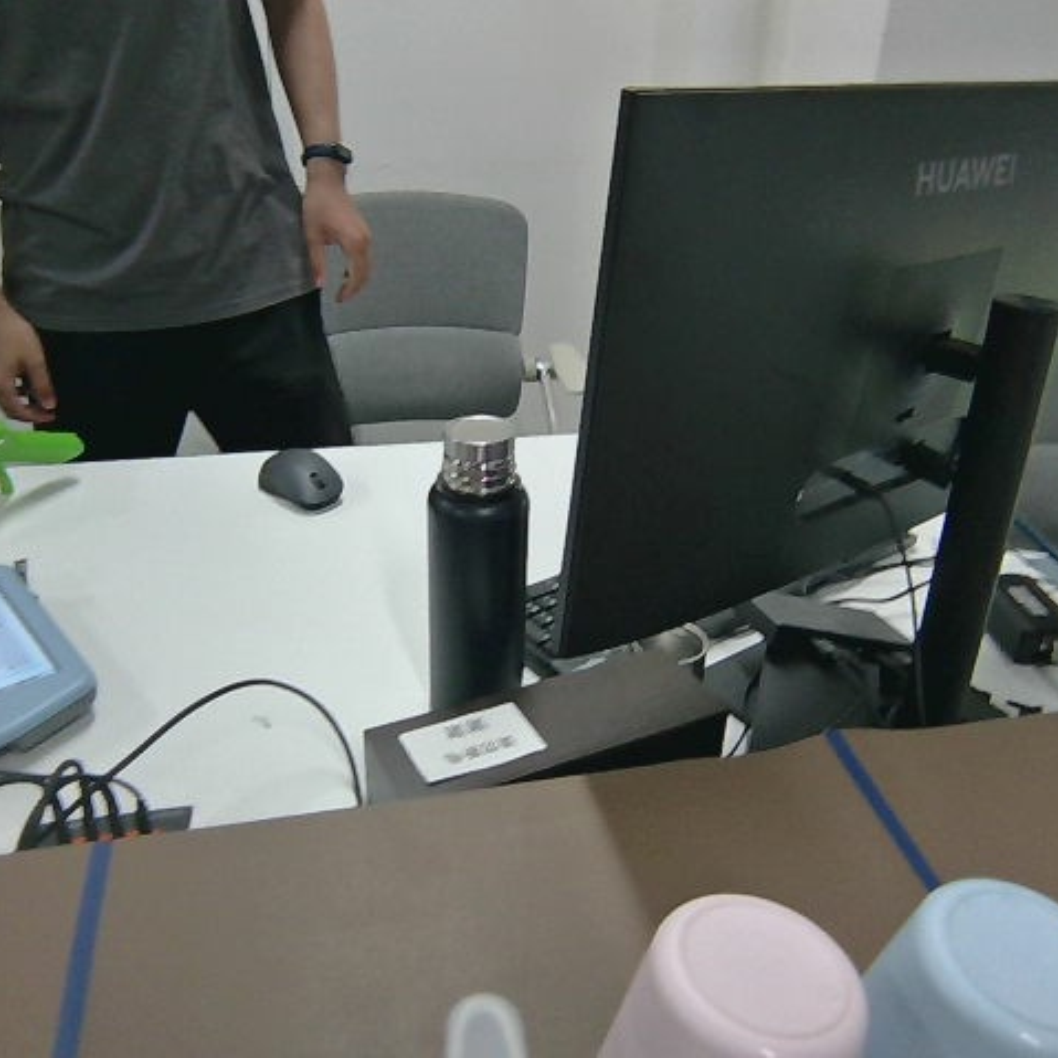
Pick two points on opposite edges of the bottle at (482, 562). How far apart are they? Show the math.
Real span ≈ 6.5 cm
Endpoints: (429, 562), (524, 562)
Span in pixels = 524 - 429 = 95 px
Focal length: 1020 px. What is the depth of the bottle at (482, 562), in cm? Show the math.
Distance = focal length * real span / span in pixels = 1020 * 6.5 / 95 = 69.8 cm
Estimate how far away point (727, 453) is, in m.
0.587
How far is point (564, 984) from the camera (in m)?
0.444
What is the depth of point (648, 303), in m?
0.495
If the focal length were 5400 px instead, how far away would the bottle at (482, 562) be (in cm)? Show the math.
Distance = focal length * real span / span in pixels = 5400 * 6.5 / 95 = 369.5 cm
